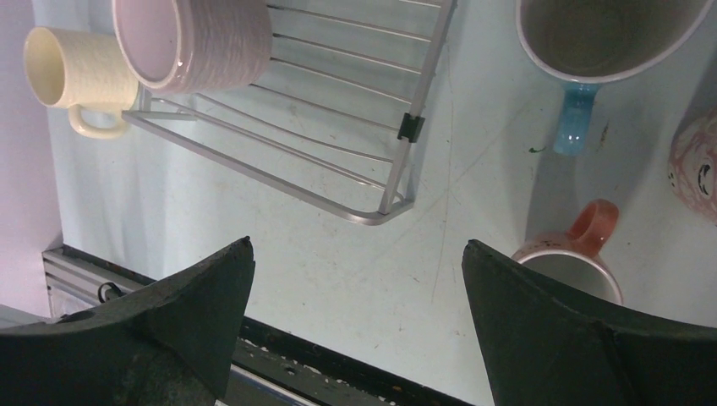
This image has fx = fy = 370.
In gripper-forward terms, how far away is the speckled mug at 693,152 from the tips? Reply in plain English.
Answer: The fingertips would draw even with the speckled mug at 693,152 after a forward move of 7.5 cm.
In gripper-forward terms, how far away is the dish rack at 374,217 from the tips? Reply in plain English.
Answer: The fingertips would draw even with the dish rack at 374,217 after a forward move of 8.2 cm.
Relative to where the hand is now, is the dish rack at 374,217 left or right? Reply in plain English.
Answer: Relative to my fingers, the dish rack at 374,217 is on my right.
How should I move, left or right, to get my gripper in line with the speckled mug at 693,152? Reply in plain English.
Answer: To grasp the speckled mug at 693,152, the jaws have to slide right.
